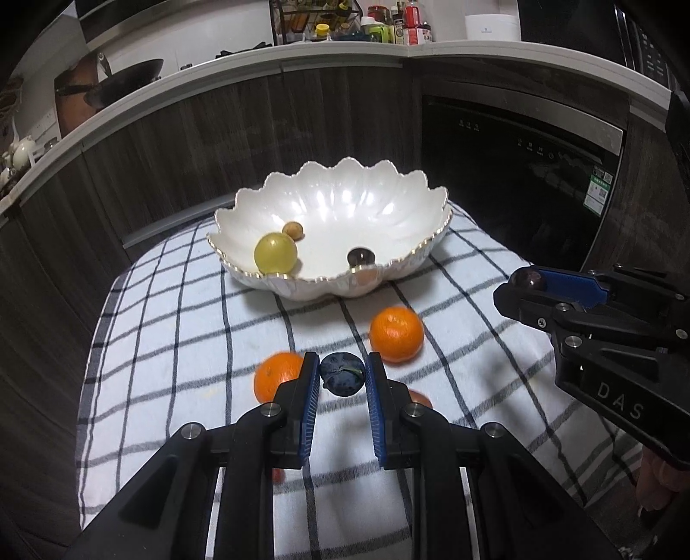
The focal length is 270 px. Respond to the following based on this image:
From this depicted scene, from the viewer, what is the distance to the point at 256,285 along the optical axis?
0.783 ft

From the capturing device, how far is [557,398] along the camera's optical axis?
15.2 centimetres

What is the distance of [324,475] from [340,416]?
4.7cm

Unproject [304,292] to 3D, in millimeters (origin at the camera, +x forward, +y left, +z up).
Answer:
(221, 31, 1)

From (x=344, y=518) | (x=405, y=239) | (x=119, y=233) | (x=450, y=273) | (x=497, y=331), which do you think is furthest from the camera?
(x=119, y=233)

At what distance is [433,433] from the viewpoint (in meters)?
0.064

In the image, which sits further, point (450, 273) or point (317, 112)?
point (317, 112)

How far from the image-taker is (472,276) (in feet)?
0.878

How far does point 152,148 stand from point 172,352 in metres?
0.592

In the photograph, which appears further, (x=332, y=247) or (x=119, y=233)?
(x=119, y=233)

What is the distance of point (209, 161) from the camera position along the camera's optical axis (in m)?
0.578

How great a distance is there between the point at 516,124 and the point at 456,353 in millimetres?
521

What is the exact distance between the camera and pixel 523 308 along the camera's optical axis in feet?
0.358

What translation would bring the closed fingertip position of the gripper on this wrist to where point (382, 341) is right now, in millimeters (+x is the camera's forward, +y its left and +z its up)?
(65, -31, -2)

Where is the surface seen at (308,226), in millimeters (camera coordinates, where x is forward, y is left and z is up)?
(371, 48, 96)

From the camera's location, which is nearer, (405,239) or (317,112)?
(405,239)

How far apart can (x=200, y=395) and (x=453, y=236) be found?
1.129 ft

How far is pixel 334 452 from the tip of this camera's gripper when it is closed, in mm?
81

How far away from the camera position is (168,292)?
0.300m

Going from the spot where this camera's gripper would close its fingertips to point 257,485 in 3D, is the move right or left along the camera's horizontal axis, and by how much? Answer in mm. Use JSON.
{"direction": "left", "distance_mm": 18}

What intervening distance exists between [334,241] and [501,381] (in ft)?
0.825

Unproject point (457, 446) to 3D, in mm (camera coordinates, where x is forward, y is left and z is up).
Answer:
(61, -33, -44)

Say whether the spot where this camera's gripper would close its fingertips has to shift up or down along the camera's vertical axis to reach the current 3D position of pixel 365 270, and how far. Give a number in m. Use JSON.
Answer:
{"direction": "up", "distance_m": 0.052}

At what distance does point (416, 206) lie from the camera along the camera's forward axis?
0.327 m

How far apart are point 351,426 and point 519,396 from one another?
136mm

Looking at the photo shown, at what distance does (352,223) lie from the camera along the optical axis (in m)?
0.369

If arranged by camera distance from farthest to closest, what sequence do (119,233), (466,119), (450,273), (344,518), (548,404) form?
(119,233)
(466,119)
(450,273)
(548,404)
(344,518)
